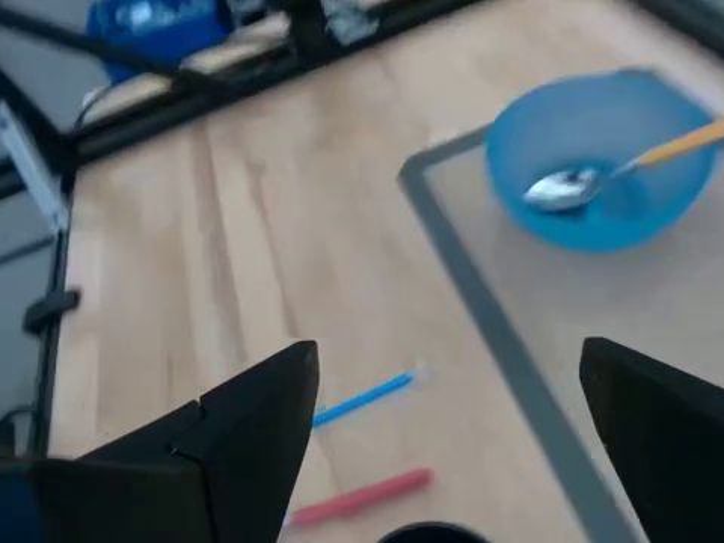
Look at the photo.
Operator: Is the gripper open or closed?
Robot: It is open.
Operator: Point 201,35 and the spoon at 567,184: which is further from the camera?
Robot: point 201,35
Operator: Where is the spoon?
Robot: The spoon is in the blue bowl.
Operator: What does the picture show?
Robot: A robot gripper's view of a wooden table with a blue bowl holding a spoon, plus a blue stick-like item and a red one lying nearby.
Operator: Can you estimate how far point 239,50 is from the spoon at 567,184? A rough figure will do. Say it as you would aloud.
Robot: twenty-two inches
